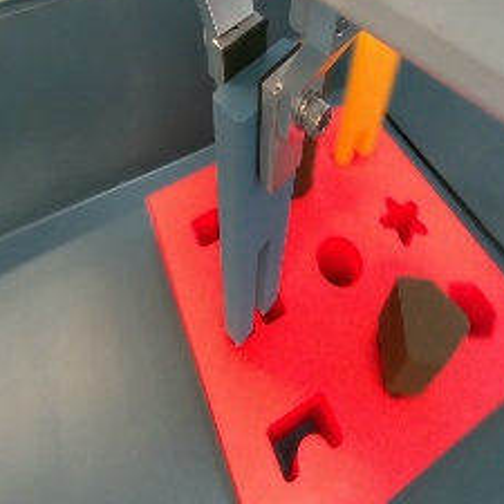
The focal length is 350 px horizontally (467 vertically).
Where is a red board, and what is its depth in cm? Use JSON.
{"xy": [314, 366], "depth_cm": 23.4}
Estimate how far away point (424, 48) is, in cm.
6.7
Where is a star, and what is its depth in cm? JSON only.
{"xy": [402, 218], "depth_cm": 30.7}
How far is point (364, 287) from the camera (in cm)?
26.1
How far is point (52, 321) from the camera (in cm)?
30.5
